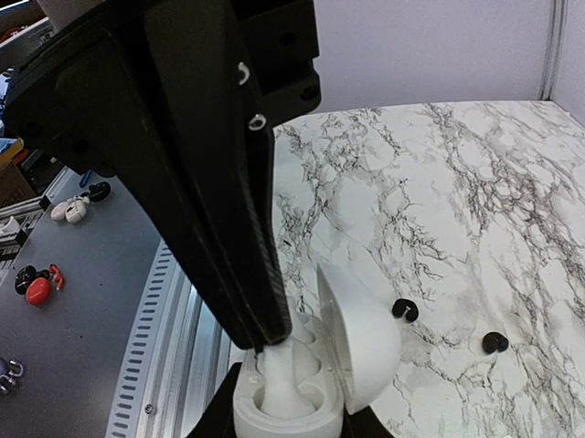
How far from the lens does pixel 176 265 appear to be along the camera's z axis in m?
0.384

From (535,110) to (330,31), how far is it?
1.570 feet

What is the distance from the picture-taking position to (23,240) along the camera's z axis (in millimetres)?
500

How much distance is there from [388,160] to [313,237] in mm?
188

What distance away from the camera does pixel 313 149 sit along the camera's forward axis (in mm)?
520

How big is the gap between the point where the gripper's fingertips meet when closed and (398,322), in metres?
0.218

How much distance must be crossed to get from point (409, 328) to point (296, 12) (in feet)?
0.901

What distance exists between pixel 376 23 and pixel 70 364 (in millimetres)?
770

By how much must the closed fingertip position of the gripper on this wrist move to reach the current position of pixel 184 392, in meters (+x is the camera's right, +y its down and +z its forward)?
(-0.098, 0.118, 0.169)

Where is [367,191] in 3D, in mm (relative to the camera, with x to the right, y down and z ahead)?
(113, -35, 419)

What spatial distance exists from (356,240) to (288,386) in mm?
312

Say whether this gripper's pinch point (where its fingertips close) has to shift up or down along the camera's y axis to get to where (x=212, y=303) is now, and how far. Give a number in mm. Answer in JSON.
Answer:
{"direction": "up", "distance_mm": 35}

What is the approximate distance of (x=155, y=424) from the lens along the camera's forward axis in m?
0.238

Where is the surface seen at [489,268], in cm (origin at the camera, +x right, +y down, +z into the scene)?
(22.4, 5.7, 29.3)

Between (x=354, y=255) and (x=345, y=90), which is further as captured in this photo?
(x=345, y=90)

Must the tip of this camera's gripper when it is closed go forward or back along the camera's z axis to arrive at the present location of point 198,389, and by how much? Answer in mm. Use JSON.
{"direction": "forward", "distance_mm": 170}

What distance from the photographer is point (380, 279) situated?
0.317 m

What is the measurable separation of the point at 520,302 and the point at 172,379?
14.34 inches

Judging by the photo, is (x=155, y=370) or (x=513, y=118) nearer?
(x=155, y=370)

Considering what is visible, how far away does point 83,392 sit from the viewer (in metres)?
0.268

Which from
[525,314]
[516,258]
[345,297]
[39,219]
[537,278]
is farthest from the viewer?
[39,219]

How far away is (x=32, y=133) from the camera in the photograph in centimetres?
6.8

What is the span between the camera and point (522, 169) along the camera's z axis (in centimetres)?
39.2

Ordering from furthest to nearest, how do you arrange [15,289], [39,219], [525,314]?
[39,219] > [15,289] > [525,314]

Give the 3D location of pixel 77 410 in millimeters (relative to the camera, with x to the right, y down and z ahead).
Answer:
(-231, 215, 252)

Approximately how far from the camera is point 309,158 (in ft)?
1.648
